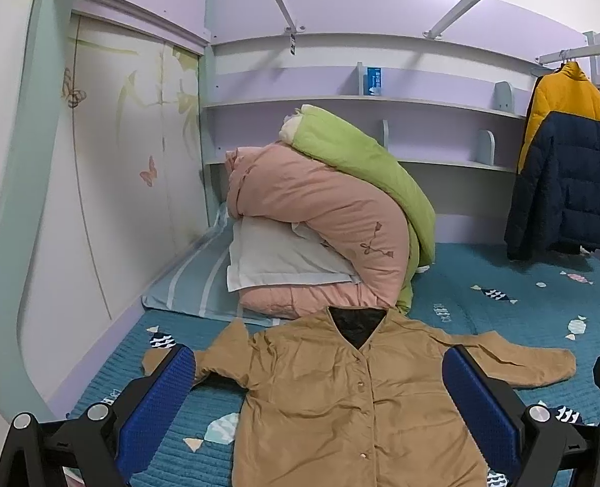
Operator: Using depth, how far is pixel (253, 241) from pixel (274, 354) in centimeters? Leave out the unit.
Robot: 31.6
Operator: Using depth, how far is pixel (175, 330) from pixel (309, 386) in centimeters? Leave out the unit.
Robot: 42.4
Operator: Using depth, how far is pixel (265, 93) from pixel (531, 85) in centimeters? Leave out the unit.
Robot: 126.3
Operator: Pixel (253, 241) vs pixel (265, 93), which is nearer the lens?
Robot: pixel (253, 241)
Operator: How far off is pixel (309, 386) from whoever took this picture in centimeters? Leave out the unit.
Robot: 58.4
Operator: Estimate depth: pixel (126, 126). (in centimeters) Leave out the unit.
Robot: 74.9
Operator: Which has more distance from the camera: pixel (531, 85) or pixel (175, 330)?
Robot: pixel (531, 85)
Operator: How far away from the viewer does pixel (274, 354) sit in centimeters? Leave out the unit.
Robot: 69.4
